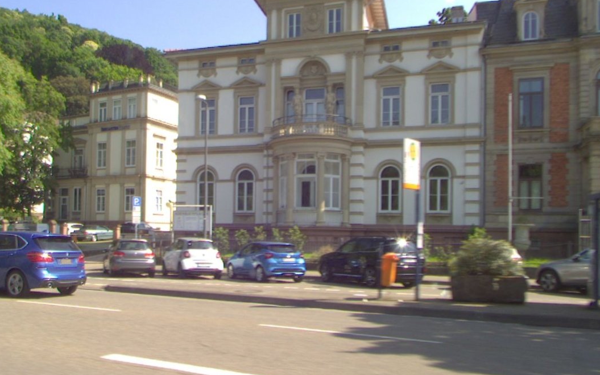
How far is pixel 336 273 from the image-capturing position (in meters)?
20.5

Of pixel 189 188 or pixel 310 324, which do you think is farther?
pixel 189 188

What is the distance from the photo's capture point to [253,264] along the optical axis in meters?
20.3

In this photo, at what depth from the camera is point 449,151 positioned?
30421 millimetres

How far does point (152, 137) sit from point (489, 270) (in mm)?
42421

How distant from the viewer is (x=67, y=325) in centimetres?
830

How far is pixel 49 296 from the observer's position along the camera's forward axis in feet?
41.8

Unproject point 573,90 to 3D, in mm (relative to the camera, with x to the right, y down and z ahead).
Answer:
(13219, -4493, 29396)

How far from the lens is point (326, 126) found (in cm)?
2919

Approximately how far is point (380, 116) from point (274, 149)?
6.03 metres

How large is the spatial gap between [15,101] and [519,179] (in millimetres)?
38585

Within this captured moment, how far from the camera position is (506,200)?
97.1 ft

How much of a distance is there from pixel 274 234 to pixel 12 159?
41.7 meters

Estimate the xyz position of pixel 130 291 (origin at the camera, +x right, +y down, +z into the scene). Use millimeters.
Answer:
(-4611, 2699, 14631)

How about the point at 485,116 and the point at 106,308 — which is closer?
the point at 106,308

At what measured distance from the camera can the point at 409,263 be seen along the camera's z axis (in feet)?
61.0

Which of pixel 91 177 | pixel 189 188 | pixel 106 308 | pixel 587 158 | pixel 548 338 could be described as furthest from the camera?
pixel 91 177

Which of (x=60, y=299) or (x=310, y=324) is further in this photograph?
(x=60, y=299)

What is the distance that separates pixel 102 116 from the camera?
173 feet

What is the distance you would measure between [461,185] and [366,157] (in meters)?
5.04

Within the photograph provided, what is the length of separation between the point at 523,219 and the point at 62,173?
152 feet

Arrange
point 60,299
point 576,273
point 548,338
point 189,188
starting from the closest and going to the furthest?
point 548,338 → point 60,299 → point 576,273 → point 189,188

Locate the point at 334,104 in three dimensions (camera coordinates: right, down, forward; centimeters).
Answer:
(177, -432, 3110)
